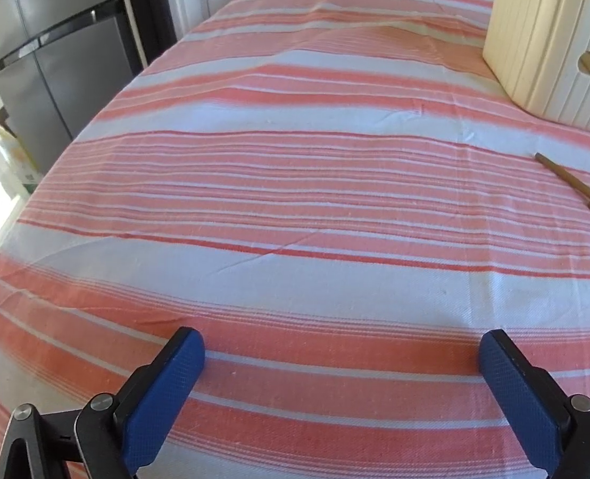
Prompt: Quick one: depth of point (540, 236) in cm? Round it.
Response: 12 cm

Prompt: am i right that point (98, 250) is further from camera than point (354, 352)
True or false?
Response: true

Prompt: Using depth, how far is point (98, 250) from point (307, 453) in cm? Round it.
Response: 13 cm

